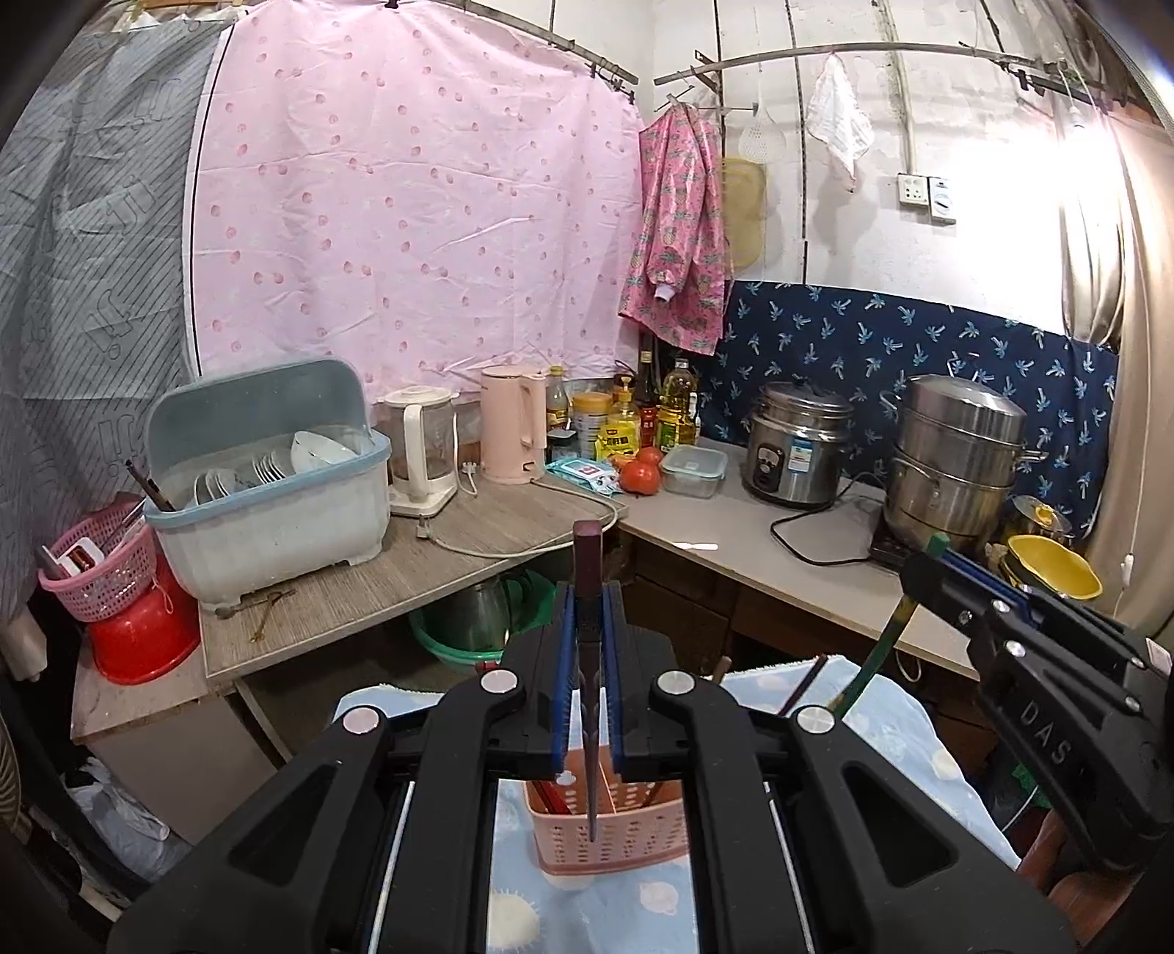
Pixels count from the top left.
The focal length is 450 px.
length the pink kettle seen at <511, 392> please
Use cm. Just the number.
25.4
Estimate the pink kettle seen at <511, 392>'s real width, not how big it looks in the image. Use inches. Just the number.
5.6
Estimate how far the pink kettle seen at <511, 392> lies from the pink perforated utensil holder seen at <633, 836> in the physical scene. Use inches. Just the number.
31.7
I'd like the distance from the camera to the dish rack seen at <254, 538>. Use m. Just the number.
0.491
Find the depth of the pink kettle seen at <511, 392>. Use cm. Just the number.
90.6
